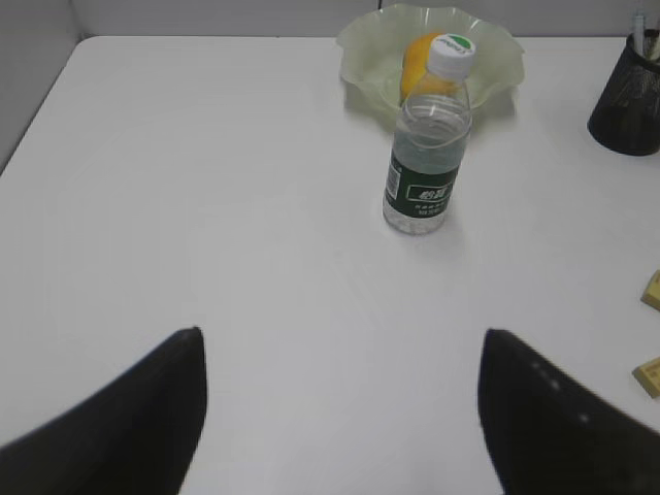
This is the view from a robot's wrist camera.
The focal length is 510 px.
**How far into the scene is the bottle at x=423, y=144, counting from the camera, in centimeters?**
Estimated at 38.2 cm.

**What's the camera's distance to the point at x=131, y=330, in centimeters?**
Approximately 38.4 cm.

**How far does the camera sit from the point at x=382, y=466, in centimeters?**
The camera is 32.4 cm from the point at x=382, y=466.

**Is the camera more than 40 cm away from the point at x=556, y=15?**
Yes.

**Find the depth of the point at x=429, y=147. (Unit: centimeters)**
38.2 cm.

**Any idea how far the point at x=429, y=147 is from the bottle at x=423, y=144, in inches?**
approx 0.2 in

